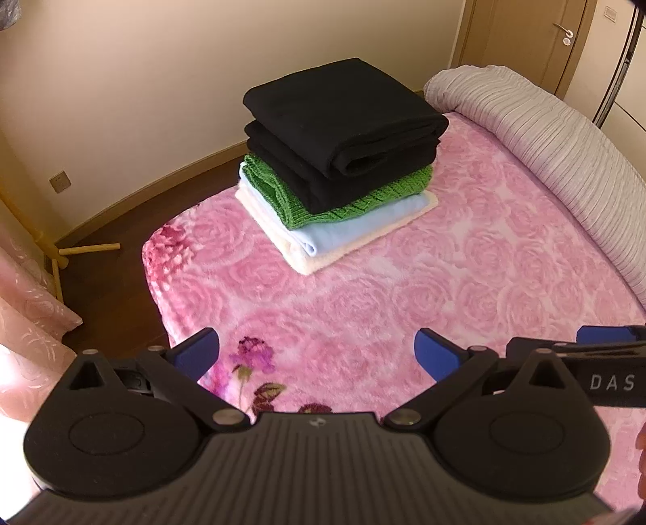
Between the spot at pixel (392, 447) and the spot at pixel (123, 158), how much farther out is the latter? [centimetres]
around 96.8 centimeters
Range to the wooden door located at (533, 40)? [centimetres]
around 117.3 centimeters
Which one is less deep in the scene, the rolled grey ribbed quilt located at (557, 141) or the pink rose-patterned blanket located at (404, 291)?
the pink rose-patterned blanket
